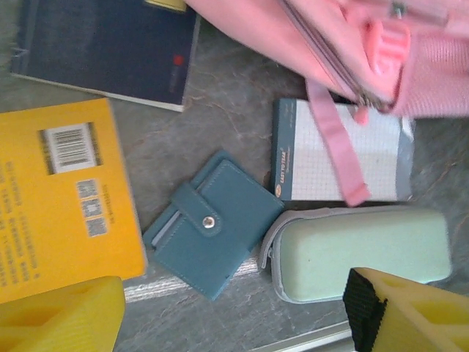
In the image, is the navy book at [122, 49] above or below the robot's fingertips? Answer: Above
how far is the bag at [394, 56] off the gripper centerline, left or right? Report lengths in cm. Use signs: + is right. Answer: 12
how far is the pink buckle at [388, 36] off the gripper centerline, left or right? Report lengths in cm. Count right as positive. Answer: 11
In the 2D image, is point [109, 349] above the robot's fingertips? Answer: Nope
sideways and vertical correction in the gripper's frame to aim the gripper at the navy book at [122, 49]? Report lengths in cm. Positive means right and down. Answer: (-9, -6)
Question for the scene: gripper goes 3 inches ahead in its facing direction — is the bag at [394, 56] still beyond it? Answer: Yep
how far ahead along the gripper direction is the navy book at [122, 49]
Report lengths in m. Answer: 0.17
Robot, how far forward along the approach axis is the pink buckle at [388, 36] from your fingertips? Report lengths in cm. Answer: 16
